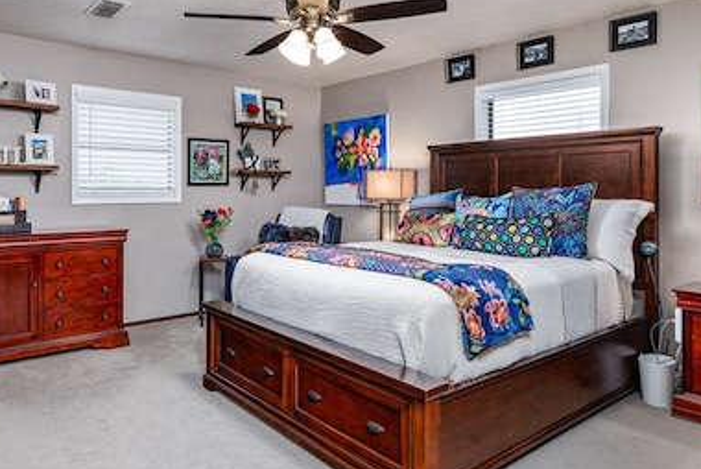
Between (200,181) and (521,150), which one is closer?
(521,150)

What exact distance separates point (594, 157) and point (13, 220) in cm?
427

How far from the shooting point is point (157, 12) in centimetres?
345

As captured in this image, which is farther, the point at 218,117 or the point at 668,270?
the point at 218,117

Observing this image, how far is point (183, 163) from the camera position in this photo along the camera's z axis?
16.4 ft

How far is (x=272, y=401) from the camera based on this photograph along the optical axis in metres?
2.85

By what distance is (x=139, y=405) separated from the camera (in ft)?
9.98

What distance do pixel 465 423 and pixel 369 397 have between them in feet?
1.30

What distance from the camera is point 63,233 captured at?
149 inches

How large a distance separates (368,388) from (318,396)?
365mm

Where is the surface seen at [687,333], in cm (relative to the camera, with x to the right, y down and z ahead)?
(184, 53, 331)

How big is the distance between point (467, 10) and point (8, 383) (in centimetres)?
394

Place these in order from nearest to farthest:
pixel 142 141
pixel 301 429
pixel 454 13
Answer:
pixel 301 429
pixel 454 13
pixel 142 141

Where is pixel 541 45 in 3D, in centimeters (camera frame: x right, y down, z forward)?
(148, -150, 434)

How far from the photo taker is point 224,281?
5.09m

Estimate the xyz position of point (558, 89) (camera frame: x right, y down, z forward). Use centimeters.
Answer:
(158, -114, 432)

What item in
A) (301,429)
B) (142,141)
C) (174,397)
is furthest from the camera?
(142,141)

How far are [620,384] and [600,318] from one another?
500 millimetres

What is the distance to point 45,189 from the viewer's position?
415cm

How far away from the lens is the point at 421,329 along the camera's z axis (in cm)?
224

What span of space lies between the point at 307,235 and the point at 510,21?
252 centimetres

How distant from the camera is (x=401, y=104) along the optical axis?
17.5 ft
